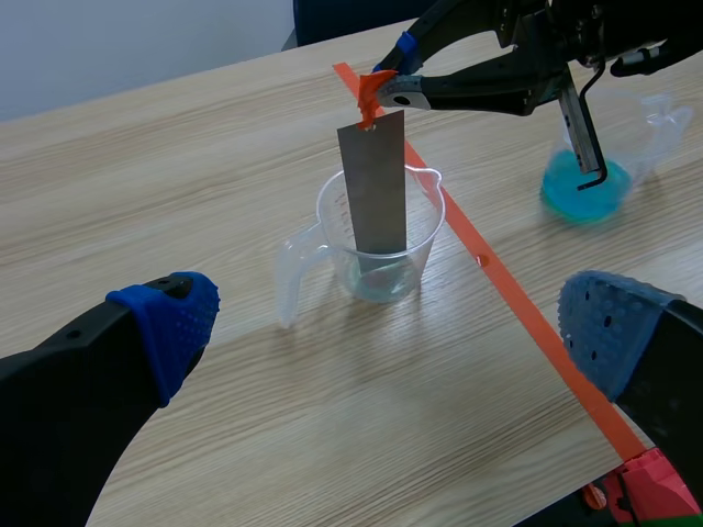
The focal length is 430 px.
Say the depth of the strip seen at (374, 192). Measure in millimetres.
Roughly 295 mm

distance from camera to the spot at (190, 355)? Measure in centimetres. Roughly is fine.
Roughly 10 cm

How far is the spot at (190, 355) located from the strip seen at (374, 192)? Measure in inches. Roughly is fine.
Roughly 8 in

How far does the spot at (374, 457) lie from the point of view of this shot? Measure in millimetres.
Roughly 304 mm

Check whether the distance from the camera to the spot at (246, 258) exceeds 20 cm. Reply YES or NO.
YES

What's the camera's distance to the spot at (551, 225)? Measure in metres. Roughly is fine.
Roughly 0.41 m

